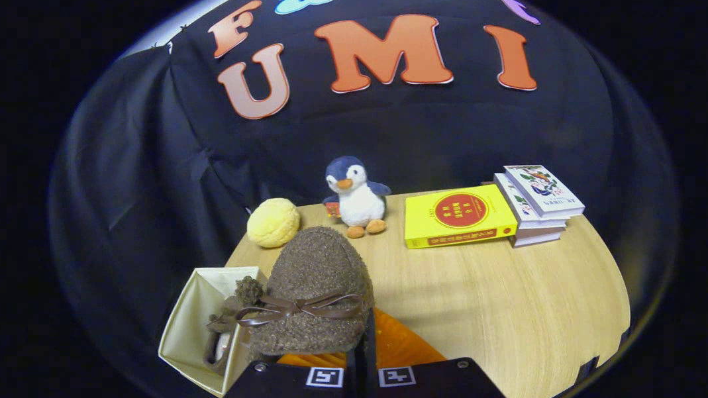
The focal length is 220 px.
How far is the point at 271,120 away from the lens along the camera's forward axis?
2.437 ft

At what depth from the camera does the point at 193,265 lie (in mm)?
818

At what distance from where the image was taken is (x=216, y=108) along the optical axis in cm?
75.3

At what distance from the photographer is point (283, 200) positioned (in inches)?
26.02

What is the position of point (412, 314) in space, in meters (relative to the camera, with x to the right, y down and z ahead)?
(0.109, 0.247, 0.342)

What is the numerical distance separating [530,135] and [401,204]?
20.70 inches

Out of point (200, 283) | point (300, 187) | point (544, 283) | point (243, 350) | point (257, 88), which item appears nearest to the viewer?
point (243, 350)

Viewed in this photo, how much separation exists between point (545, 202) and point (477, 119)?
34.6 centimetres

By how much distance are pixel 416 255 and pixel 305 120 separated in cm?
61.5

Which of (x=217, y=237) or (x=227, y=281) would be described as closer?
(x=227, y=281)

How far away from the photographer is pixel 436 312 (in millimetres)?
333

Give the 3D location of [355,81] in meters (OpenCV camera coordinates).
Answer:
(0.001, -0.416, 0.579)

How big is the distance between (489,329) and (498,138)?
61.4 cm

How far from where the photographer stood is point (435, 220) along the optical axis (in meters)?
0.494

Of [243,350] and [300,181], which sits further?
[300,181]

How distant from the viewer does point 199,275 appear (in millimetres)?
355

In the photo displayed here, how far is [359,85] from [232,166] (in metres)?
0.736

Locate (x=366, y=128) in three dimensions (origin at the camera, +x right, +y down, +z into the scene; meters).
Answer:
(0.038, -0.264, 0.677)

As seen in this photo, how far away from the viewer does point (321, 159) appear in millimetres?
803

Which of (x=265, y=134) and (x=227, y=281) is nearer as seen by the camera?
(x=227, y=281)

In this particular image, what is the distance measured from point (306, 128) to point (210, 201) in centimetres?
64.4

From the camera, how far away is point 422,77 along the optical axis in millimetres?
518

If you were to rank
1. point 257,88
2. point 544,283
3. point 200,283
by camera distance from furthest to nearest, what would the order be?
point 257,88
point 200,283
point 544,283
